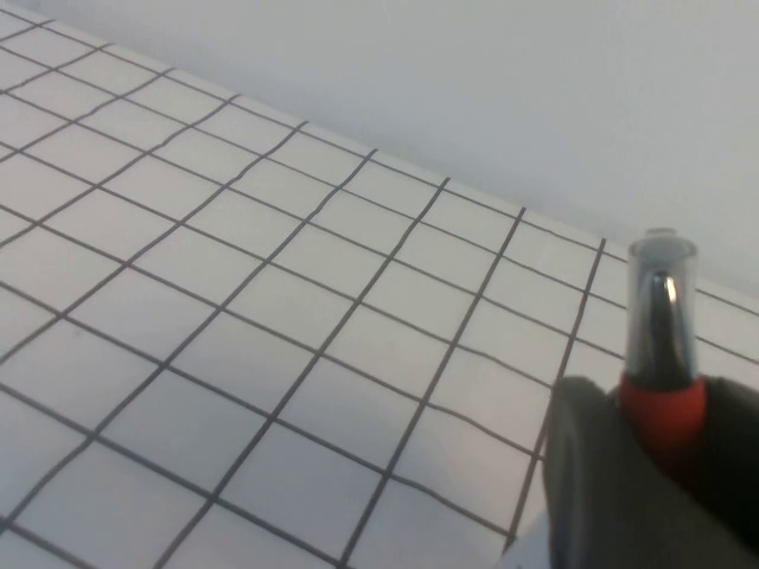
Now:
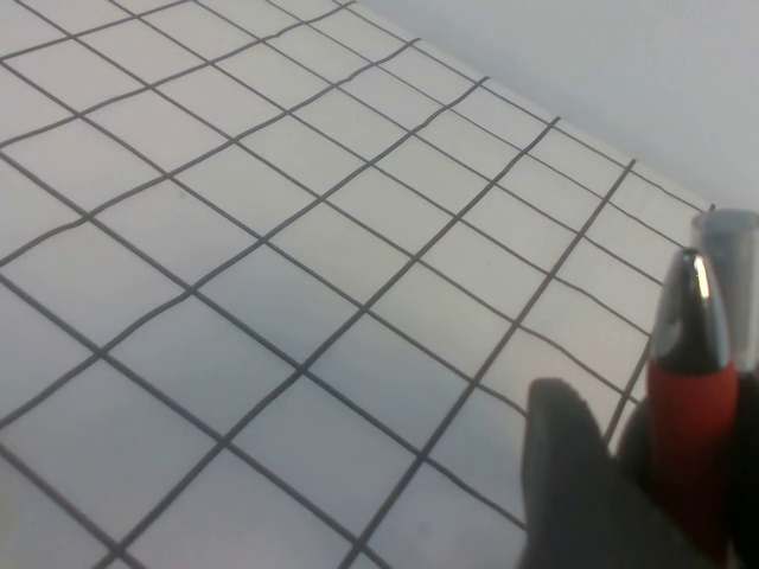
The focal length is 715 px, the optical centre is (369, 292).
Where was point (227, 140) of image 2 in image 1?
[120, 265]
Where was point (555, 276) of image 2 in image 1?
[458, 345]
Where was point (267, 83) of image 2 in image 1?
[157, 196]
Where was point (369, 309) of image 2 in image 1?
[277, 417]
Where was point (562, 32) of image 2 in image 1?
[436, 100]
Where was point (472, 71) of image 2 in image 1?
[360, 146]
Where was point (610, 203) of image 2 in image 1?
[504, 257]
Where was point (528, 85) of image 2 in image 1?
[415, 152]
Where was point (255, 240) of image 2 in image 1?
[156, 366]
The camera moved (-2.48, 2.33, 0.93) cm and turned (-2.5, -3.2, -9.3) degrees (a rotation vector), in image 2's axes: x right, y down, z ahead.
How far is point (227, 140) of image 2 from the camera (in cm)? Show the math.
Same point in image 1: (120, 265)
Lens distortion: small
Corrected for the turn = (120, 265) rotated by (2.5, 3.2, 9.3) degrees = (173, 198)
Parallax in y = 198 - 140 = 58 px
Pixels from centre = 198 - 292 = -94 px
Depth = (focal length · move down - pixels from centre · move ahead) / parallax = (715 · 2.33 - (-94) · 0.93) / 58 = (1665.95 - (-87.42)) / 58 = 1753.37 / 58 = 30.2 cm
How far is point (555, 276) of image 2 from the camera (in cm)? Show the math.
Same point in image 1: (458, 345)
Lens distortion: small
Corrected for the turn = (458, 345) rotated by (2.5, 3.2, 9.3) degrees = (491, 331)
Parallax in x = 491 - 555 = -64 px
Pixels from centre = 491 - 369 = 122 px
Depth = (focal length · move right - pixels from centre · move ahead) / parallax = (715 · (-2.48) - 122 · 0.93) / (-64) = (-1773.2 - 113.46) / (-64) = -1886.66 / (-64) = 29.5 cm
